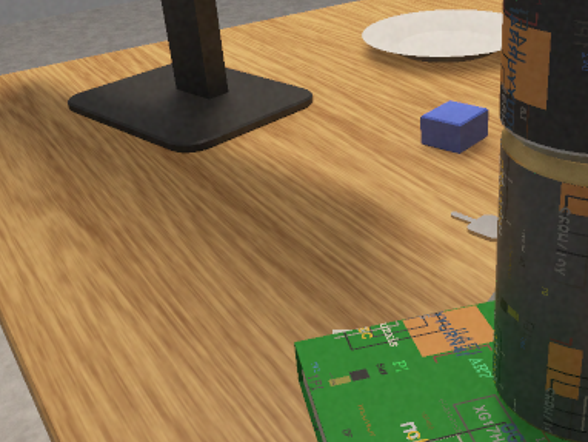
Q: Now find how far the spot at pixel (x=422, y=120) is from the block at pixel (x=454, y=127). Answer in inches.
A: 1.3 inches
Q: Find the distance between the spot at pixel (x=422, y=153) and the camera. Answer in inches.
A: 26.2 inches
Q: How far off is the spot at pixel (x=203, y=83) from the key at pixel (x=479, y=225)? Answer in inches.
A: 14.4 inches
